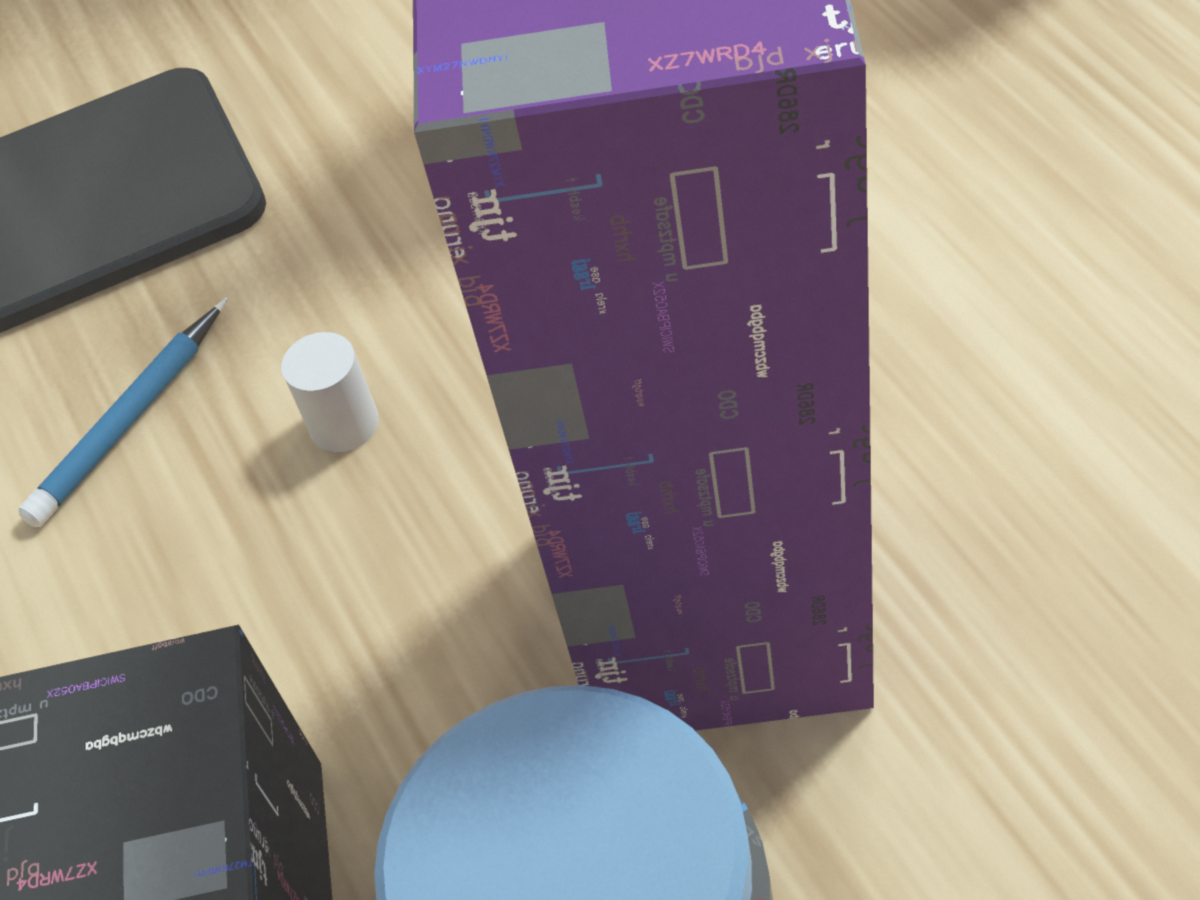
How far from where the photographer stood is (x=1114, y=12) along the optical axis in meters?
0.523

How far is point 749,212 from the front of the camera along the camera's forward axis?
265mm

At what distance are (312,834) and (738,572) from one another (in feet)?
0.375

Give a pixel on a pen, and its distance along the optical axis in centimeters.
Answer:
(116, 421), 47.1 centimeters

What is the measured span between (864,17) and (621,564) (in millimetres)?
262

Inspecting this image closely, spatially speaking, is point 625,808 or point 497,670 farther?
point 497,670

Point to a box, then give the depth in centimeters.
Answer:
[673,328], 28.6 centimeters

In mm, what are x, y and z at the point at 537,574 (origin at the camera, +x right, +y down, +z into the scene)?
(-16, 31, 432)

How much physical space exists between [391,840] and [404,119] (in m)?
0.299

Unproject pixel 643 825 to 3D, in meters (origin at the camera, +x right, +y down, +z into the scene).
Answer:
(0.007, 0.062, 0.287)

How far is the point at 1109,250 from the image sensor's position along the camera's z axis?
46.9cm

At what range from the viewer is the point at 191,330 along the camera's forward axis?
488 mm

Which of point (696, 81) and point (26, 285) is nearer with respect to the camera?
point (696, 81)

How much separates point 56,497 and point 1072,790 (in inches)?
10.54

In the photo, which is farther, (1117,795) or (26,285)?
(26,285)

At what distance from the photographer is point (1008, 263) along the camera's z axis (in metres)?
0.471

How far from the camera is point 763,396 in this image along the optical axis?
302 mm

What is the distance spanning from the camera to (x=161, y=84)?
55.0 cm

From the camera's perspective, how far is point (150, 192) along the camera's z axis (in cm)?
52.1
